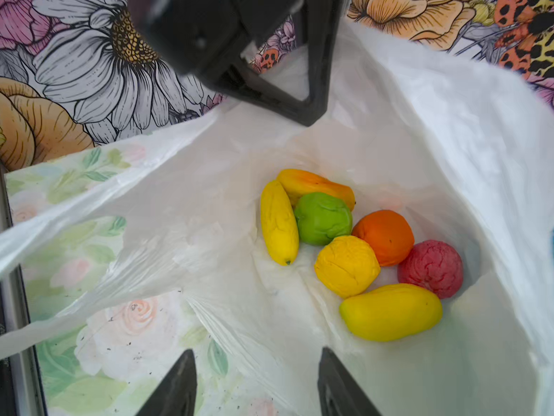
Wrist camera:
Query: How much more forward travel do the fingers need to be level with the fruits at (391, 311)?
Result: Approximately 13.1 centimetres
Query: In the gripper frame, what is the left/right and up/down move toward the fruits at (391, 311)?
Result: Right: 15.1 centimetres / down: 10.9 centimetres
